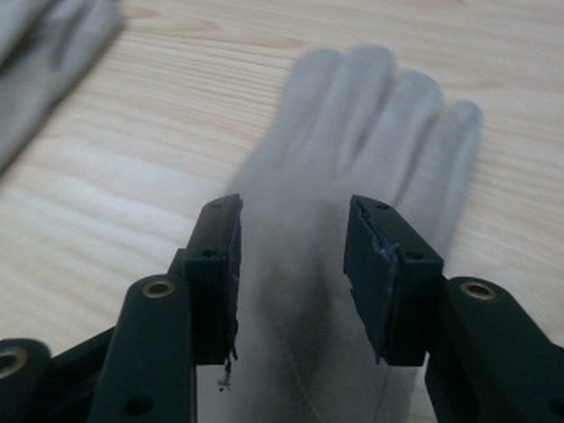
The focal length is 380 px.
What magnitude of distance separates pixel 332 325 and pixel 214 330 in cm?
6.3

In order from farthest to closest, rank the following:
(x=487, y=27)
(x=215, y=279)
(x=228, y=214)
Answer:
(x=487, y=27) → (x=228, y=214) → (x=215, y=279)

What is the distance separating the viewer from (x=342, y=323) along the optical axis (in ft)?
0.426

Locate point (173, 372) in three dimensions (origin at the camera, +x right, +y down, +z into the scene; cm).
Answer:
(-1.4, 2.1, 5.0)

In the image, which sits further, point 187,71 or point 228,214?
point 187,71

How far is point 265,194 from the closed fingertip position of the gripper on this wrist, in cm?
4.5

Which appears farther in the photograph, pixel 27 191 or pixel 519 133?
pixel 519 133

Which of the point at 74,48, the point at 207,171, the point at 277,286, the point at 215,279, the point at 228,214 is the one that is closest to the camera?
the point at 215,279

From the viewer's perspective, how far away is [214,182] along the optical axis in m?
0.157

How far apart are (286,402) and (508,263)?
9.4 centimetres

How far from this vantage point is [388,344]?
7.8 cm

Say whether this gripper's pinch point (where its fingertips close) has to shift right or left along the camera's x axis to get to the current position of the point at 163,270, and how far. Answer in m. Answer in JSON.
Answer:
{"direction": "left", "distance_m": 0.045}

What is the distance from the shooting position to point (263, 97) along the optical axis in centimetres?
18.1

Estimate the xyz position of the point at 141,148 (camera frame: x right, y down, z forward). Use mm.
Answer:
(-62, -27, 164)

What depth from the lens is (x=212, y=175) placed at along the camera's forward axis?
15.8 cm

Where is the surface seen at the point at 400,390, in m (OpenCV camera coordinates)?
(0.032, 0.049, 0.107)

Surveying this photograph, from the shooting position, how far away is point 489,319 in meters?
0.063

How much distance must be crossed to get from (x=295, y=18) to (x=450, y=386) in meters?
0.201

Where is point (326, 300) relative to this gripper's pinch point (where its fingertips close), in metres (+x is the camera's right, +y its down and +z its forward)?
(0.014, 0.024, 0.022)

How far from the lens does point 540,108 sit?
184mm

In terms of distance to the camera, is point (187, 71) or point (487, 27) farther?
point (487, 27)

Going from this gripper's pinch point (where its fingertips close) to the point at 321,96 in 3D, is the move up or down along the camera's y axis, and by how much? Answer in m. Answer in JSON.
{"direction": "up", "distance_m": 0.061}

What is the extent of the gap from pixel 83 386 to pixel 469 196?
5.87 inches

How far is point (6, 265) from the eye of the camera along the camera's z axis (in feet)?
0.445

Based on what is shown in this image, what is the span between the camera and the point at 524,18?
21.7 centimetres

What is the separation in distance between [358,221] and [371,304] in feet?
0.070

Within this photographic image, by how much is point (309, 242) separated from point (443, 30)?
5.80 inches
